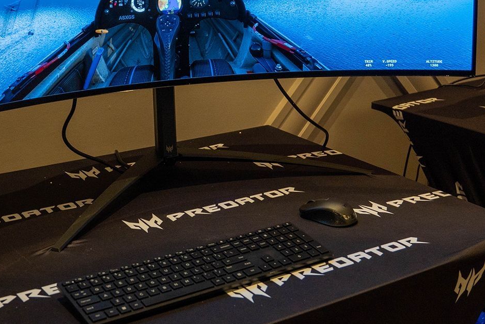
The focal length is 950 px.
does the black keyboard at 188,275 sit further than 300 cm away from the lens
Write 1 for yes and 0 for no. 0
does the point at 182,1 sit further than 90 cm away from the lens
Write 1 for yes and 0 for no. 1
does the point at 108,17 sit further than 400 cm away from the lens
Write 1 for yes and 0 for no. 0
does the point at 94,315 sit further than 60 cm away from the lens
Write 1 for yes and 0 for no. 1
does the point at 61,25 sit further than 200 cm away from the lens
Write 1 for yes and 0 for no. 0
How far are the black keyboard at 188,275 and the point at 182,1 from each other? Straight line: 481 mm.
